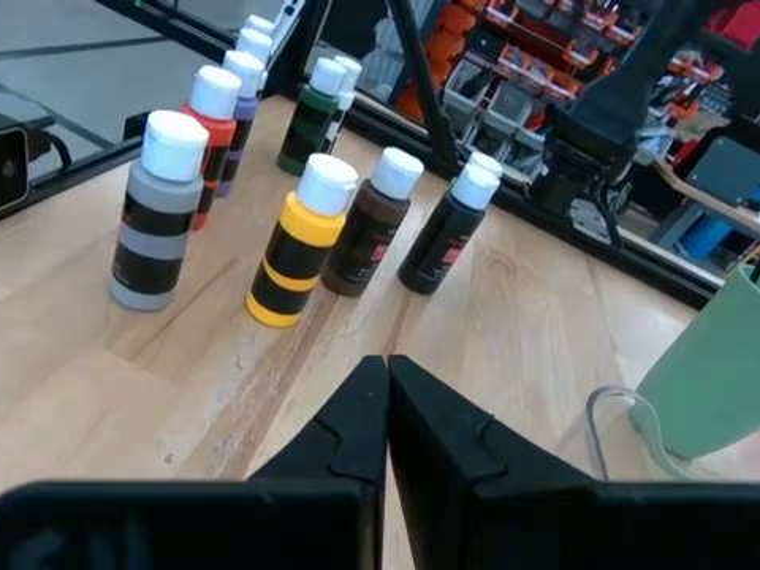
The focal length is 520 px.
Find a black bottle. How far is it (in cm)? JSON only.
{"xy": [455, 216], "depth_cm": 35.3}
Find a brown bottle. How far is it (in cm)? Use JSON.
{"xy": [382, 203], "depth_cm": 30.8}
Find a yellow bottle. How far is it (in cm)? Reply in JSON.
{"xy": [311, 220], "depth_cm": 25.8}
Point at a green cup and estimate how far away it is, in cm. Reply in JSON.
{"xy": [748, 364], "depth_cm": 30.8}
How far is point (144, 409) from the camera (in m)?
0.225
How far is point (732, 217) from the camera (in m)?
1.826
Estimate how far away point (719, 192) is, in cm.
184.5
